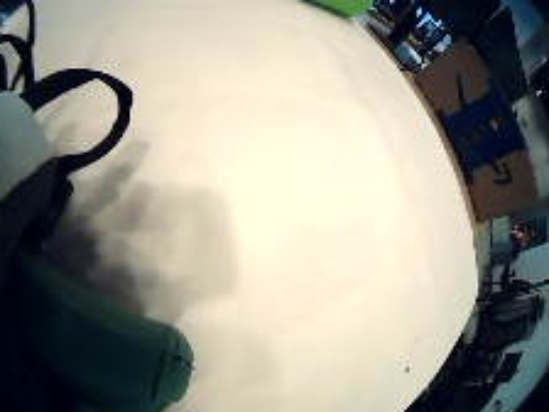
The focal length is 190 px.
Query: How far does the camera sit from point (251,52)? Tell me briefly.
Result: 9.6 centimeters or so.
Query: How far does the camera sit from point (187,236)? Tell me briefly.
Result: 6.4 centimeters or so.
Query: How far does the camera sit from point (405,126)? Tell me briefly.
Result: 15.4 centimeters or so.
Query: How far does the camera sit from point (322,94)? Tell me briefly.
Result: 11.1 centimeters or so.
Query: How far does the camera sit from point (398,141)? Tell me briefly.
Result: 13.9 centimeters or so.
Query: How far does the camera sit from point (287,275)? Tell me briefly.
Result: 7.7 centimeters or so.
